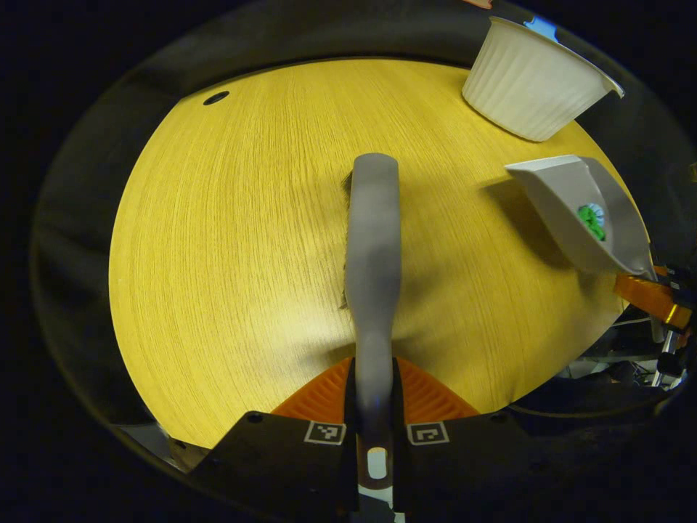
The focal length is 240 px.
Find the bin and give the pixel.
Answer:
[532,82]

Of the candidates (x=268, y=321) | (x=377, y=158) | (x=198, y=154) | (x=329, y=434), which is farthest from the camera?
(x=198, y=154)

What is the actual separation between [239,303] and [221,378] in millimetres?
79

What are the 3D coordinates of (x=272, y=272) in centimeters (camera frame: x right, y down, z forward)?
(-6.1, 0.9, 17.9)

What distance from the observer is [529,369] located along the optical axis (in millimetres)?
158

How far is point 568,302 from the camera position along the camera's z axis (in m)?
0.173

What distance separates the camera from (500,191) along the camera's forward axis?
0.678ft

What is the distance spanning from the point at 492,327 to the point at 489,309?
0.74 inches

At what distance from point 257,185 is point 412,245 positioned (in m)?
0.156

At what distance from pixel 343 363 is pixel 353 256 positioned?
0.072m

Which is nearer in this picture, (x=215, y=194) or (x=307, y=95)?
(x=215, y=194)

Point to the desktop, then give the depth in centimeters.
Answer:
[231, 240], 18.5 centimeters

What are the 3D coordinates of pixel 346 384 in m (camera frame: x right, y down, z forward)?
(-0.003, 0.073, 0.106)

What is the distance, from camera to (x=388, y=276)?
0.390 feet

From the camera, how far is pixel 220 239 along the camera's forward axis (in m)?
0.185

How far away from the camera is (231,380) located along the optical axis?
0.507 feet

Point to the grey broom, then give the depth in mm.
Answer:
(371, 240), 124 mm

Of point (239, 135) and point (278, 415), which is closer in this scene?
point (278, 415)

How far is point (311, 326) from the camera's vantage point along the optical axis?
169 mm

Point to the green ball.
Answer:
[592, 220]

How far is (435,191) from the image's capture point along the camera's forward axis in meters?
0.203
